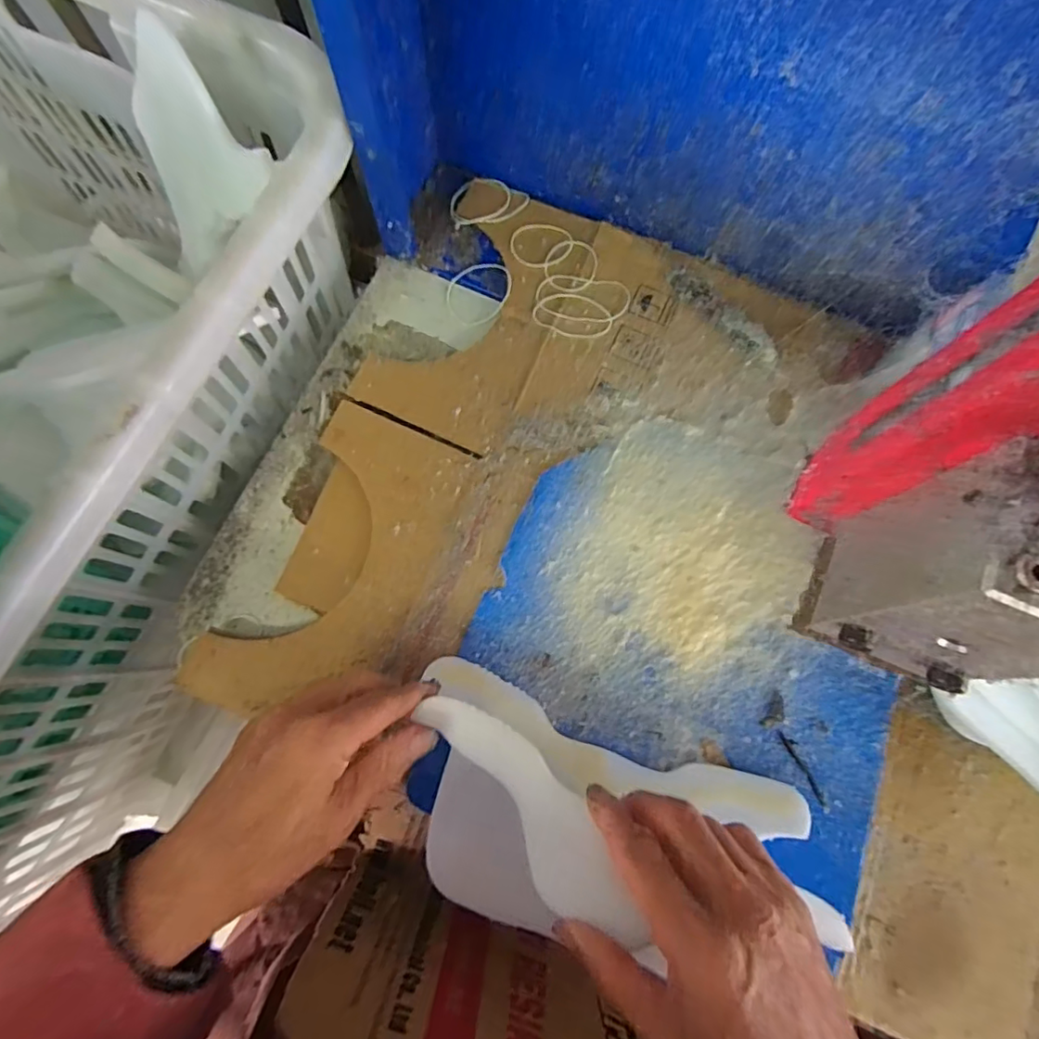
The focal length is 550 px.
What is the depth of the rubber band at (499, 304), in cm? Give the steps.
Edge pixels: (445, 294), (510, 294)
True size ≈ 5.7 cm
Size in the image = 510 − 445 = 65 px
Distance = focal length × true size ÷ size in the image = 550 × 5.7 ÷ 65 = 48.2 cm
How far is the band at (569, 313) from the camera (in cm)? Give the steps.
Edge pixels: (532, 307), (613, 326)
True size ≈ 7.0 cm
Size in the image = √((613 − 532)² + (326 − 307)²) = 83 px
Distance = focal length × true size ÷ size in the image = 550 × 7.0 ÷ 83 = 46.4 cm
